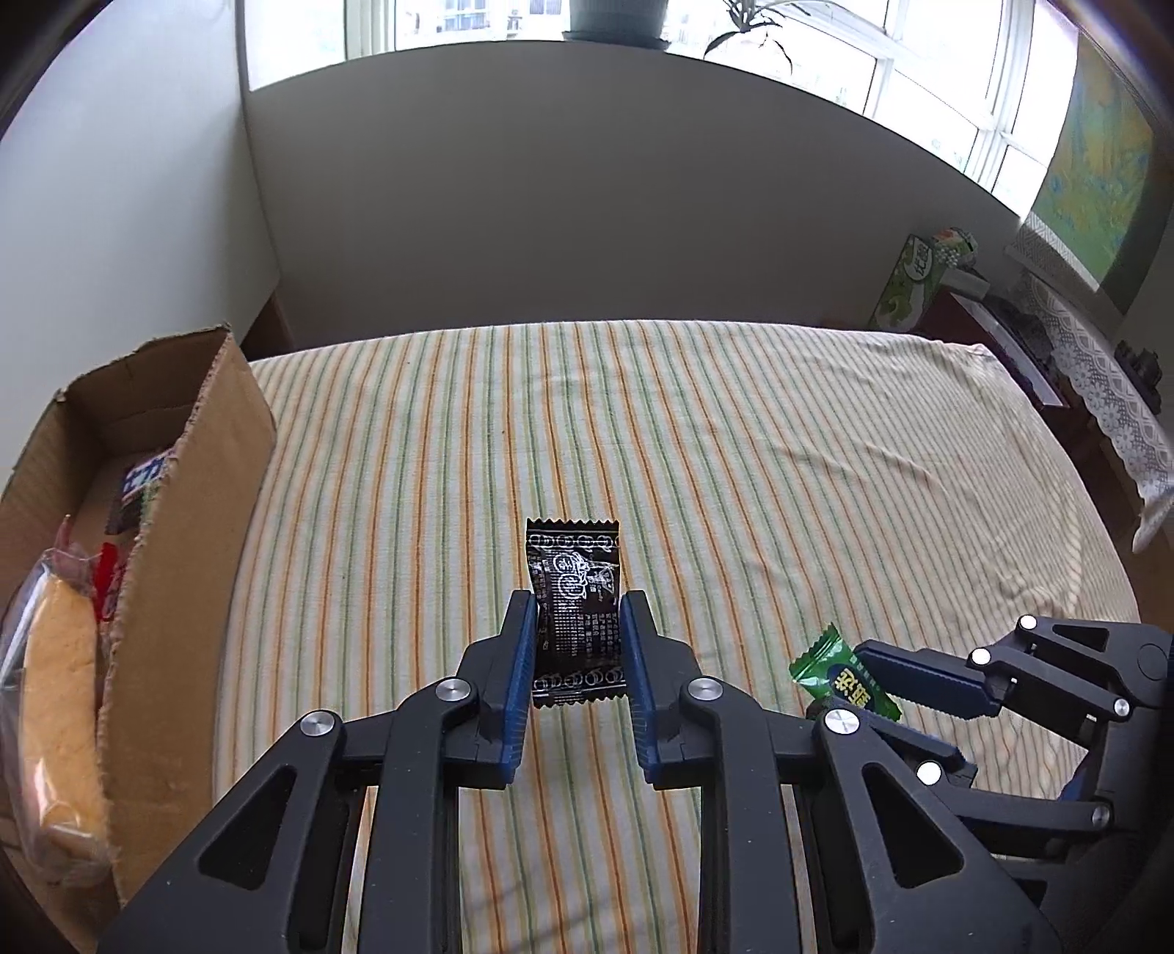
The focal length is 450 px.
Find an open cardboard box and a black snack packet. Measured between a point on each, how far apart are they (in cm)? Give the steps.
Open cardboard box: pixel (191, 529), depth ≈ 10.9 cm
Black snack packet: pixel (578, 610), depth ≈ 11.6 cm
Offset across the image ≈ 13.0 cm
Depth offset = 11.6 - 10.9 = 0.7 cm
Distance = √(offset across the image² + depth offset²) = √(13.0² + 0.7²) = 13.0 cm
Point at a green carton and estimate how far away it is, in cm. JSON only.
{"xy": [918, 283], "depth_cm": 61.6}
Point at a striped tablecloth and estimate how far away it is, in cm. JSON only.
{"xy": [734, 470], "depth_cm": 19.3}
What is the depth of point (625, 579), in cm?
15.9
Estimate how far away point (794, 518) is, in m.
0.180
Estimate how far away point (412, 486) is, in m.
0.174
